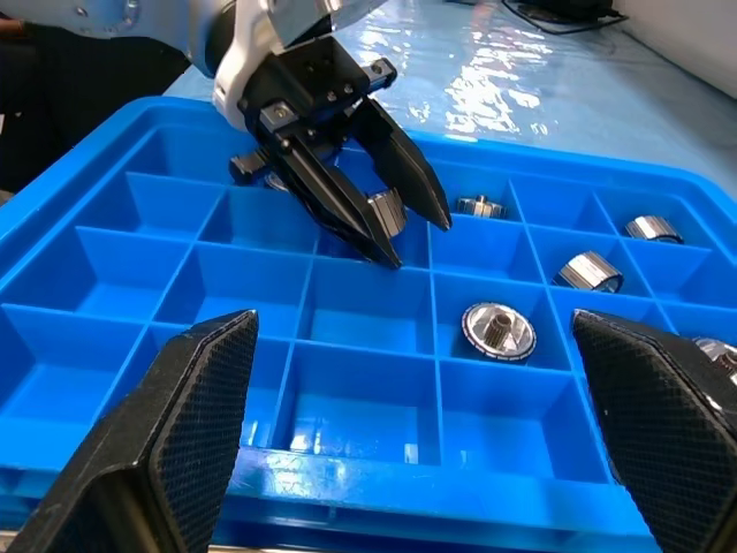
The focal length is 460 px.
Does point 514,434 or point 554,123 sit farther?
point 554,123

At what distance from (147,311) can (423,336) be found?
12.3cm

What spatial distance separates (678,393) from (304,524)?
9.9 centimetres

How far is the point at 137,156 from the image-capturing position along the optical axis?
0.787 feet

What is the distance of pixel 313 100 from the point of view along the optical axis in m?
0.19

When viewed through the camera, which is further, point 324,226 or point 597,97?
point 597,97

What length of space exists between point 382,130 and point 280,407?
0.456 feet

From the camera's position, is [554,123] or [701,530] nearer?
[701,530]

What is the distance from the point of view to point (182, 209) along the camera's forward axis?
0.779 feet

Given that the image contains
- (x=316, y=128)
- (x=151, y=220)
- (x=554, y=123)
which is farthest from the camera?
(x=554, y=123)

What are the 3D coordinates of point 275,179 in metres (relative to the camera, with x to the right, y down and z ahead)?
(-0.046, -0.052, 0.240)

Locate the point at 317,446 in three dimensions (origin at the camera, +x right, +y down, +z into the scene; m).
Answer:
(-0.017, 0.065, 0.172)

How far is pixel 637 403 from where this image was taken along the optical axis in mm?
78

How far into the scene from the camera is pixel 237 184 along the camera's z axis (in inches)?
9.24

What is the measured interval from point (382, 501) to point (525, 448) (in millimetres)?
89

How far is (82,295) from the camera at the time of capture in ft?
0.66

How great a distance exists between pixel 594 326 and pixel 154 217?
22.1cm

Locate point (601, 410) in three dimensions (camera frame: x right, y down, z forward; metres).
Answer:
(0.049, 0.027, 0.091)

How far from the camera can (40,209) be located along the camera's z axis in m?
0.18

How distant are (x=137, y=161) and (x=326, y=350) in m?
0.16

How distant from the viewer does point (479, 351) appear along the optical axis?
0.19 meters

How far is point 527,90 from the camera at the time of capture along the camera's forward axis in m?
0.53

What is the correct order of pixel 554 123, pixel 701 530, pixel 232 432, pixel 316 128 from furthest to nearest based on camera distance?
pixel 554 123 > pixel 316 128 > pixel 232 432 > pixel 701 530
